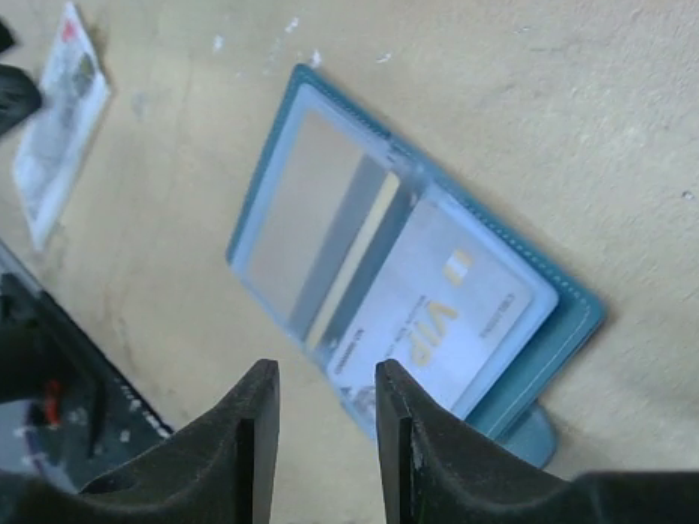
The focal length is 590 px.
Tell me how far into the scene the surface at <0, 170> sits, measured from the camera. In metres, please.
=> around 0.530 m
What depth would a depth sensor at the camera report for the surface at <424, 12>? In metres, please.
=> around 0.214 m
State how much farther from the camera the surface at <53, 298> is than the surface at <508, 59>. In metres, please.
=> around 0.283 m
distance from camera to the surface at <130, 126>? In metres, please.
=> around 0.362 m
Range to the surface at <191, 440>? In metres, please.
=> around 0.090 m
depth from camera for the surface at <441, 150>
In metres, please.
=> around 0.213 m
